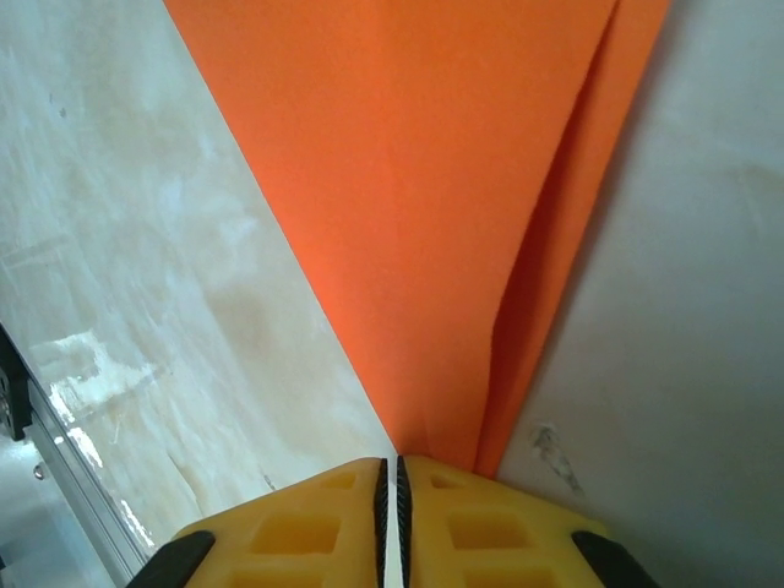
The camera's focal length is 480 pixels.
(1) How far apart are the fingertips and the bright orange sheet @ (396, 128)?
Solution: It measures 6.5 cm.
